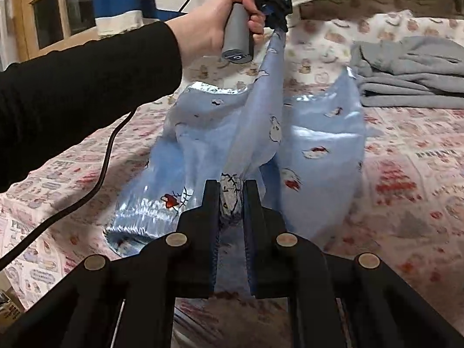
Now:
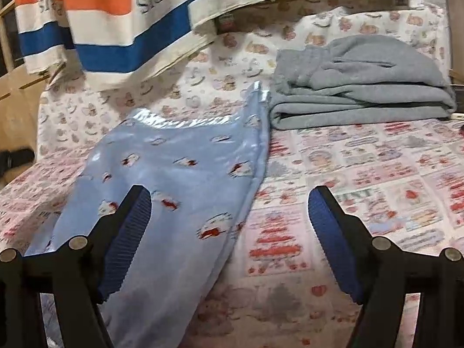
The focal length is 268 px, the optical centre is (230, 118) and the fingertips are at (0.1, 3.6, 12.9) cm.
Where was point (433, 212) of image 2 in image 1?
out of view
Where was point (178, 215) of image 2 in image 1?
[308, 160]
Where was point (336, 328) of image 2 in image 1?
[458, 240]
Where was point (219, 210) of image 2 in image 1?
[344, 155]
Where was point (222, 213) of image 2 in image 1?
[348, 157]
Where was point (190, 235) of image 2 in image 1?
[326, 174]
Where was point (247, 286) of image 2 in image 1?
[380, 213]
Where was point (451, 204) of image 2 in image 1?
out of view
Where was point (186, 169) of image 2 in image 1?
[300, 127]
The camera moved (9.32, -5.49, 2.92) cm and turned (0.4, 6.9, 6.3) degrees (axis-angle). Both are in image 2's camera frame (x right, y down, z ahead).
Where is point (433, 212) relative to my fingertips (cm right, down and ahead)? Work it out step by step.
Match in image 1: out of view, so can't triangulate
Depth ≈ 16.3 cm
Right of the camera ≈ 16.7 cm
Down from the camera ≈ 7.7 cm
Offset = (right, down, depth) − fingertips = (16.7, 7.7, 16.3) − (0.1, 3.6, 12.9) = (16.6, 4.1, 3.4) cm
If I closed now, would that point be between the fingertips? no
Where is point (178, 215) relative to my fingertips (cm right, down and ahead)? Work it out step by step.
Match in image 1: (308, 160)
Lens distortion: small
With the camera's turn undone = (308, 160) rotated by (-0.4, -6.9, -6.3) degrees = (278, 154)
Disparity in x = 278 − 178 = 100 px
Pixels from centre = 278 − 230 = 48 px
Depth = (focal length × move right − pixels from centre × move ahead) / disparity = (268 × 9.32 − 48 × 2.92) / 100 = (2497.76 − 140.16) / 100 = 2357.6 / 100 = 23.6 cm
Right of the camera ≈ -4.9 cm
Down from the camera ≈ 9.1 cm
Offset = (right, down, depth) − fingertips = (-4.9, 9.1, 23.6) − (0.1, 3.6, 12.9) = (-5.0, 5.5, 10.7) cm
If I closed now, would that point be between the fingertips? no
